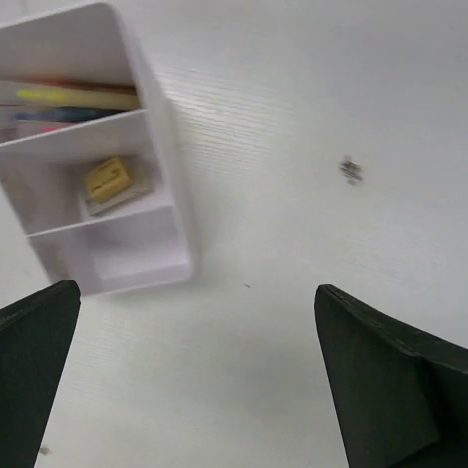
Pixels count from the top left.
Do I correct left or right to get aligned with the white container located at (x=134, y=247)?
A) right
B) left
B
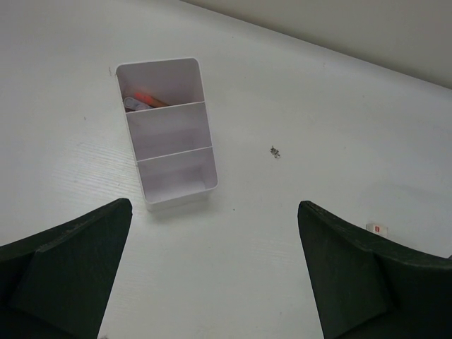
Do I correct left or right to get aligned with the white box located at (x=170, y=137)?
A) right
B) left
B
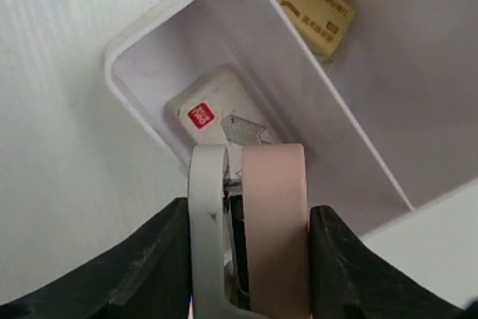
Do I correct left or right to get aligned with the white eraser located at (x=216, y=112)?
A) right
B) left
B
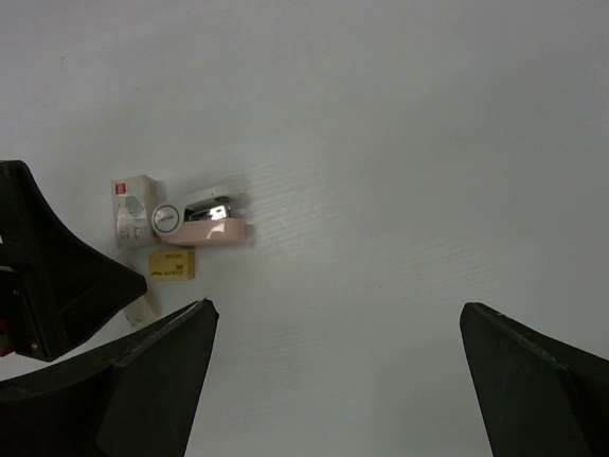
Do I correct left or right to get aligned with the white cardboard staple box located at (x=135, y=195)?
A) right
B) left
B
